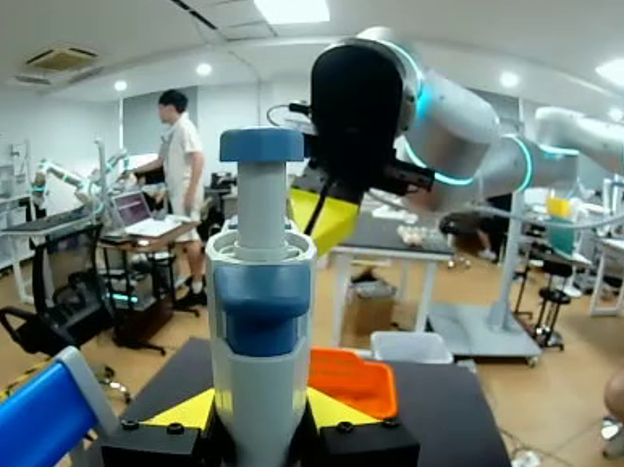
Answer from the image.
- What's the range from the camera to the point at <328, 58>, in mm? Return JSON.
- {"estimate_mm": 232}
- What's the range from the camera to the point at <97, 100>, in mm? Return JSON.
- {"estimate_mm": 4994}
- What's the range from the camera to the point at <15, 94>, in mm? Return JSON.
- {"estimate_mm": 3185}
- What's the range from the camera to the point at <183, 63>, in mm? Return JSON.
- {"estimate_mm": 3916}
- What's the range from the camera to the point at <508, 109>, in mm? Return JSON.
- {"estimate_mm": 4810}
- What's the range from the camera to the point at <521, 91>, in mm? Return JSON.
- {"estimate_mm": 4280}
